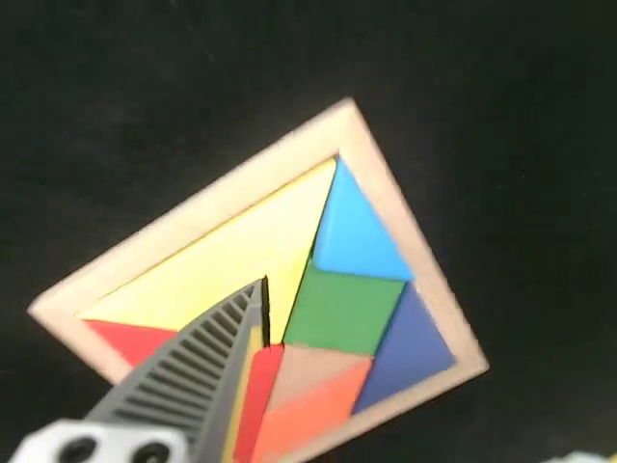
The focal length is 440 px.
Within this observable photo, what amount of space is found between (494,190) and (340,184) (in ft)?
0.176

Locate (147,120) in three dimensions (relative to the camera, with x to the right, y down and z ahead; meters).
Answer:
(-0.044, -0.031, 0.128)

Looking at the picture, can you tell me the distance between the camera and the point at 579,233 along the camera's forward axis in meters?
0.158

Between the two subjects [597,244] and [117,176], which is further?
[597,244]

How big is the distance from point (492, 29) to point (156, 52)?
0.095m

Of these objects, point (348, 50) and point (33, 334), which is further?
point (33, 334)

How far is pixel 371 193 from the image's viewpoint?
0.463ft

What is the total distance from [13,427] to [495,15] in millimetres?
220

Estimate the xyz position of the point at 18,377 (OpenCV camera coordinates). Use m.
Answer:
(-0.101, 0.055, 0.159)

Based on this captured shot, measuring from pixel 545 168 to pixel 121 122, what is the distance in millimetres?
135

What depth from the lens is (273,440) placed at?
180mm

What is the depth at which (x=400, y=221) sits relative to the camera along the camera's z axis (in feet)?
0.479

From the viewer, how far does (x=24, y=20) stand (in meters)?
0.114

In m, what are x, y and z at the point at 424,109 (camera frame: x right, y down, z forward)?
(0.039, -0.036, 0.135)

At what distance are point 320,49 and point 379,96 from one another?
0.074 feet

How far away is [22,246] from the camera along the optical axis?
5.49 inches

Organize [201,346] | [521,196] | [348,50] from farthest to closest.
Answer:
1. [521,196]
2. [348,50]
3. [201,346]

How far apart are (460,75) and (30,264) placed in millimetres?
147

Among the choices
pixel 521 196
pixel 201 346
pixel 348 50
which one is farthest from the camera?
pixel 521 196

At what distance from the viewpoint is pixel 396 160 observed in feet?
0.464

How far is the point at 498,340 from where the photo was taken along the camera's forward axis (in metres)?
0.174

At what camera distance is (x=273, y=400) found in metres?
0.171

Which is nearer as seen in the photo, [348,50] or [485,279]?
[348,50]
